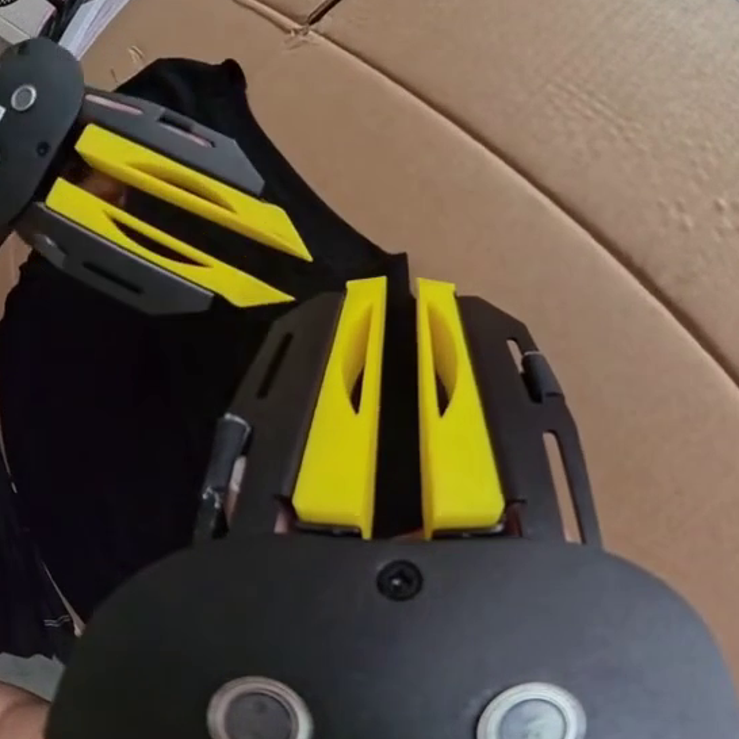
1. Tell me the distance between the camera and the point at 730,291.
15.7 cm
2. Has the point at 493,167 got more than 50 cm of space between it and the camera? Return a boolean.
false
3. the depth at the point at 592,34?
16.7 cm
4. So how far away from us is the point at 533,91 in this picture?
18.9 cm
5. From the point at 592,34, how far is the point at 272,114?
26.2 cm
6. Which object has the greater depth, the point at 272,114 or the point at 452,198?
the point at 272,114
